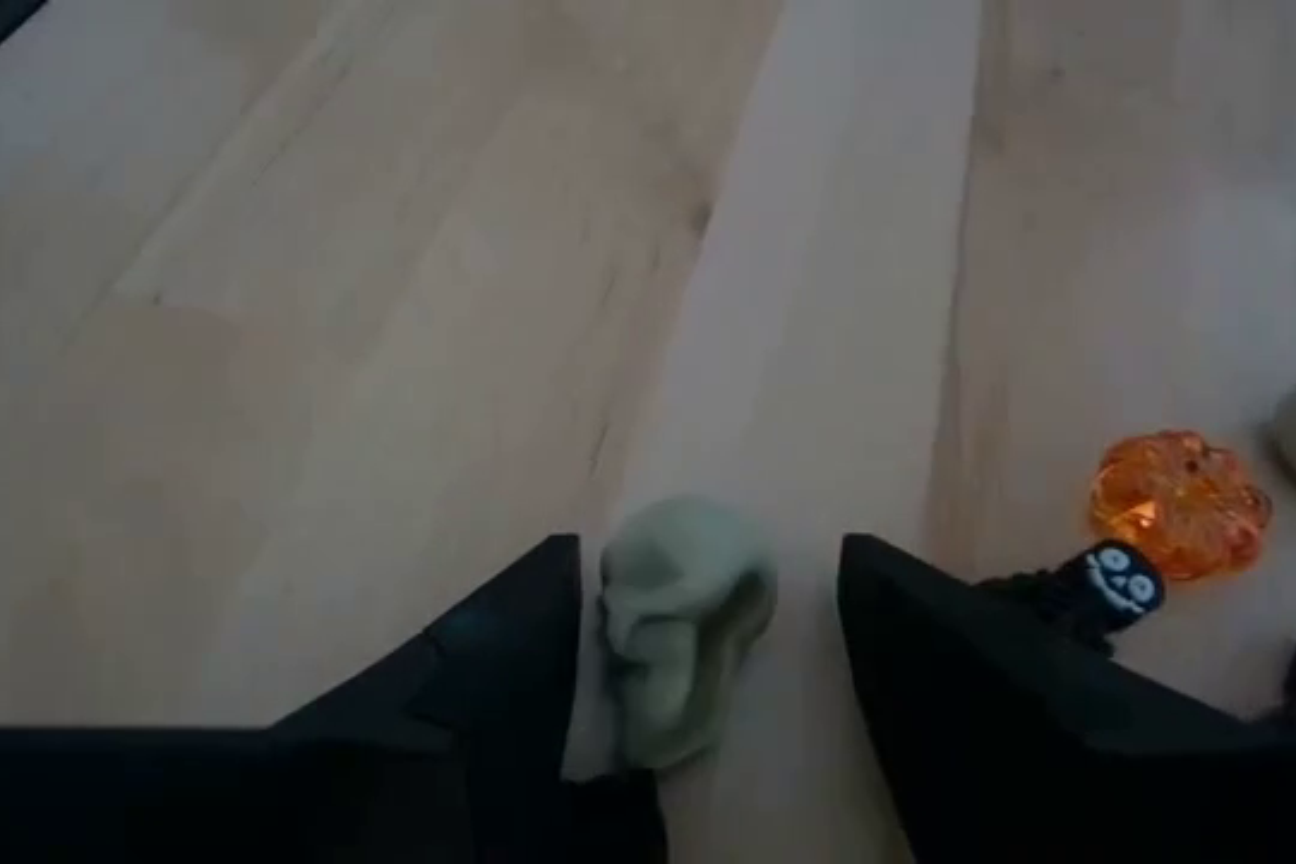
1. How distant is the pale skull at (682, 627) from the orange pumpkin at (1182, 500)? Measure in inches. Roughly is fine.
3 inches
